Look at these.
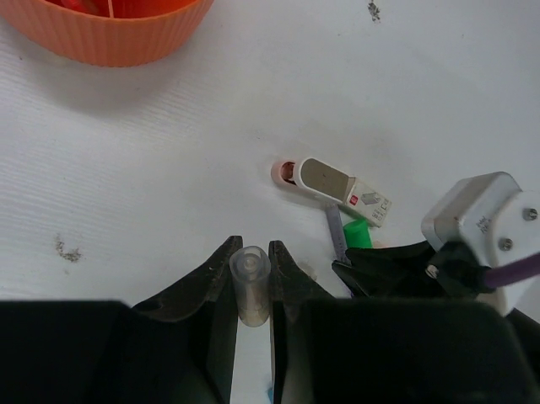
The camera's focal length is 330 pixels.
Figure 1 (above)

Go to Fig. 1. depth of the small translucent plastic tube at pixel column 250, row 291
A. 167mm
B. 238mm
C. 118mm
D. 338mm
C.
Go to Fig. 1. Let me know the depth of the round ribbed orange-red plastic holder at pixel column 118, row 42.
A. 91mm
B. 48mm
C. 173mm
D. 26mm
C.
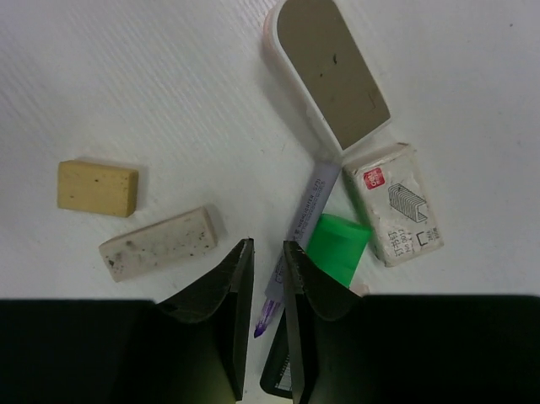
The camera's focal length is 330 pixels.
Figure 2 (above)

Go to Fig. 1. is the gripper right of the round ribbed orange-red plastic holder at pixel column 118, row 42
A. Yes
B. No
A.
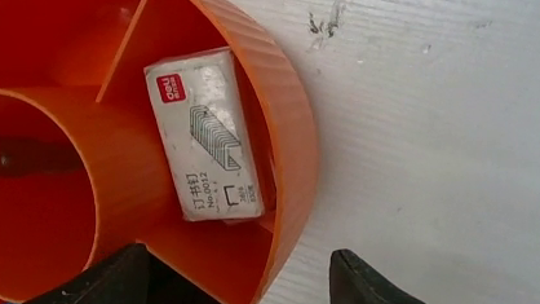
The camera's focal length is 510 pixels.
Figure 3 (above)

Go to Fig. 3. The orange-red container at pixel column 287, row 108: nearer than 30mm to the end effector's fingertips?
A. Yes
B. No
B.
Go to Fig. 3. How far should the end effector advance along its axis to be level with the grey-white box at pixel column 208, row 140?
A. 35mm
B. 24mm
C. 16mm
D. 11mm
A.
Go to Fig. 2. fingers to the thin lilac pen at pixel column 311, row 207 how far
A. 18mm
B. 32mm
B.
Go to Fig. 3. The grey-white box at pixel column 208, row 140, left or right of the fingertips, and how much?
9mm left.
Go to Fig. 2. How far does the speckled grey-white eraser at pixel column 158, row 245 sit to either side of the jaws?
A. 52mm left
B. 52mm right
A.
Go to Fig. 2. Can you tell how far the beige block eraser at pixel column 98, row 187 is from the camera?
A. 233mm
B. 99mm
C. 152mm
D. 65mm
C.
